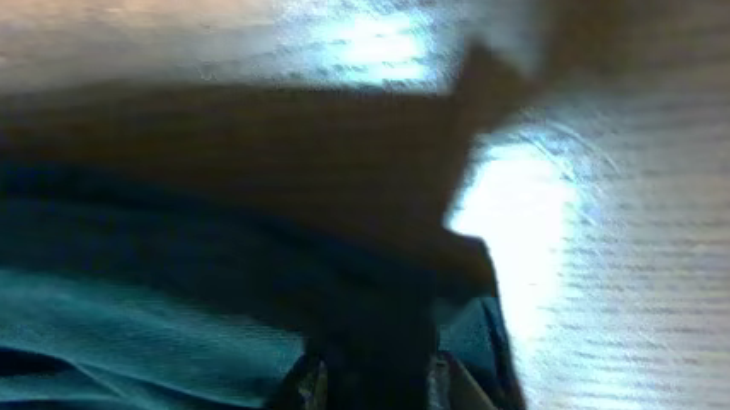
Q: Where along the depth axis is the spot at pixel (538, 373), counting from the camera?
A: 14.8 centimeters
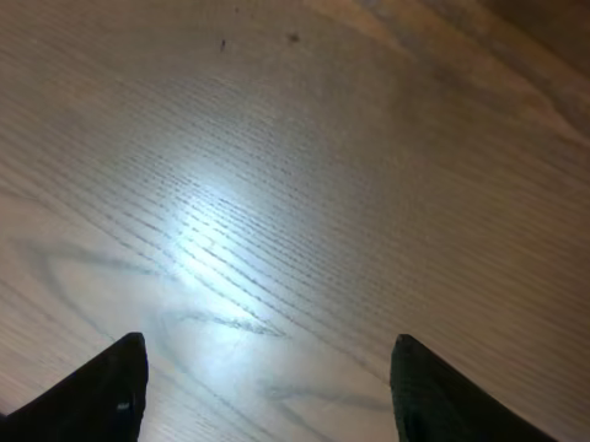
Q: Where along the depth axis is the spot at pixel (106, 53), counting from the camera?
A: 22.0 centimeters
